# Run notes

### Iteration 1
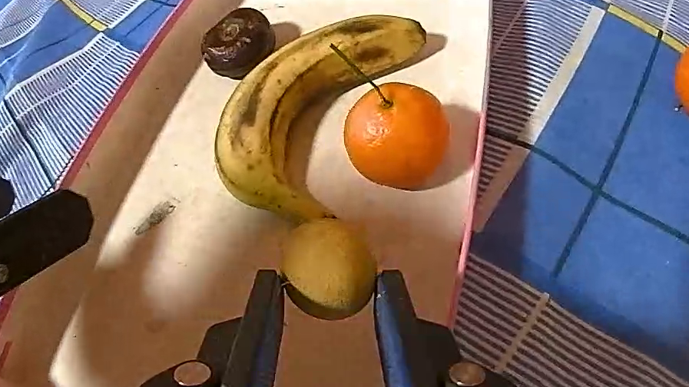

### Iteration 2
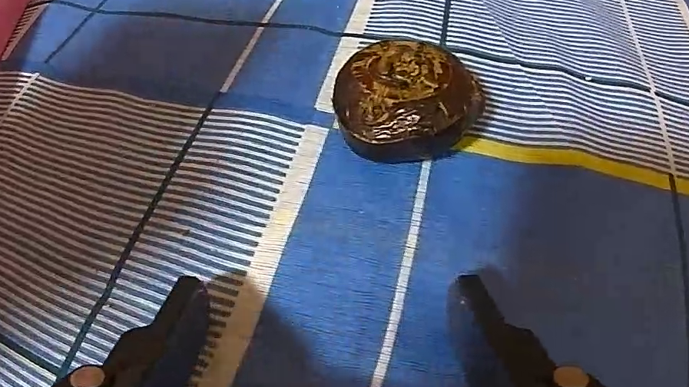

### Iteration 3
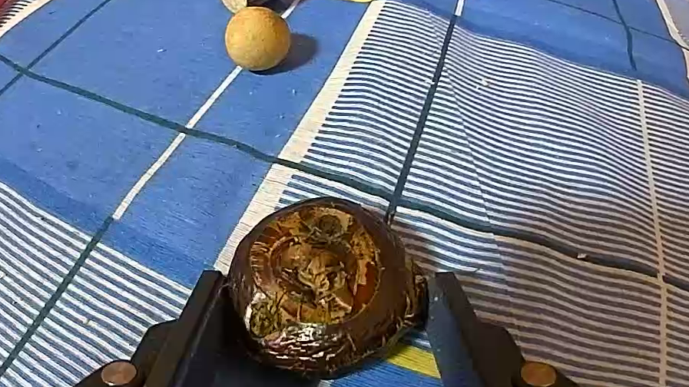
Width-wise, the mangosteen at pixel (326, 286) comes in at 4.3 cm.
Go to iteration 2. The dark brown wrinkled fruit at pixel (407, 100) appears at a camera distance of 13.5 cm.
